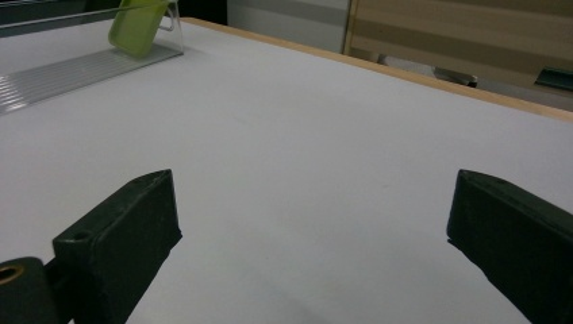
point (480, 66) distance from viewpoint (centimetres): 122
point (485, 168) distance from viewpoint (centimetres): 25
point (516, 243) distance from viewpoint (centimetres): 7
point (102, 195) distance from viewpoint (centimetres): 21
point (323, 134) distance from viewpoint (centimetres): 28
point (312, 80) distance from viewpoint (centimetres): 38
